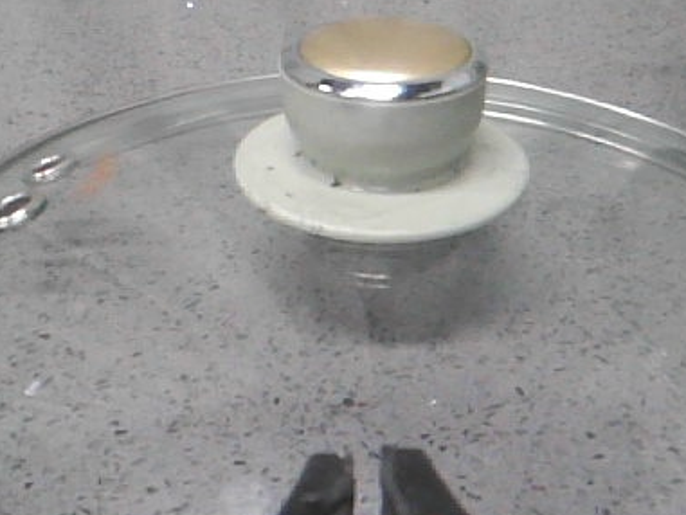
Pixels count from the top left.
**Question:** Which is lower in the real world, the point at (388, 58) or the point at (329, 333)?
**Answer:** the point at (329, 333)

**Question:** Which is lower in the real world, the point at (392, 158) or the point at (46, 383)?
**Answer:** the point at (46, 383)

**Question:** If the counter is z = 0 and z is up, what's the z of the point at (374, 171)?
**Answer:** 4.4 cm

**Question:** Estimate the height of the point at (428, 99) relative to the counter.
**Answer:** 6.0 cm

